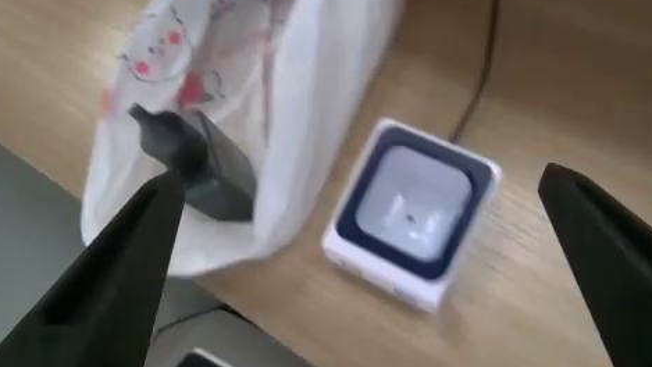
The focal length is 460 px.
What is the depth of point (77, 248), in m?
1.233
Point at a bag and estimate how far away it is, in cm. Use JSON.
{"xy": [259, 41], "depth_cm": 42.7}
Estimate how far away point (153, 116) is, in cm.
27.5
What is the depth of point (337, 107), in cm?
34.5
